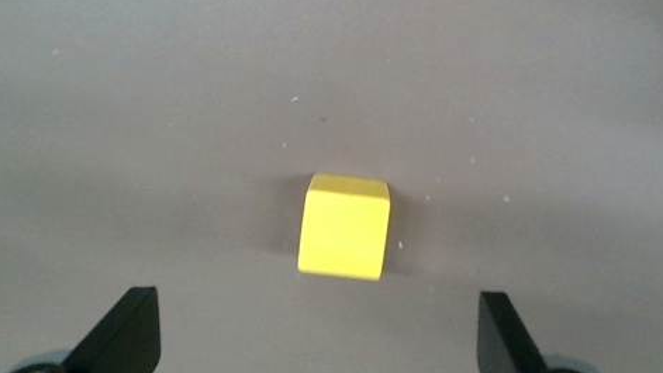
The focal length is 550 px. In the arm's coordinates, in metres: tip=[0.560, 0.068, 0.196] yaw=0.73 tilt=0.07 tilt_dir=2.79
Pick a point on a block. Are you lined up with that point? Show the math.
Block: pixel (345, 225)
Where the gripper would land: (348, 195)
Offset right in the picture ≈ -0.003 m
Offset up in the picture ≈ -0.018 m
Picture right, in the arm's axes = (cos(yaw), sin(yaw)) = (cos(0.73), sin(0.73)) = (0.745, 0.667)
Picture up, in the arm's axes = (-sin(yaw), cos(yaw)) = (-0.667, 0.745)
Move = offset right × picture right + offset up × picture up = -0.003 × (0.745, 0.667) + (-0.018) × (-0.667, 0.745) = (0.010, -0.015) m
Target = tip + move = (0.560, 0.068) + (0.010, -0.015) = (0.570, 0.053) m
Length of the move = √(0.010² + (-0.015)²) = 0.018 m
Lined up (within 0.02 m)? 0.018 < 0.02, so yes
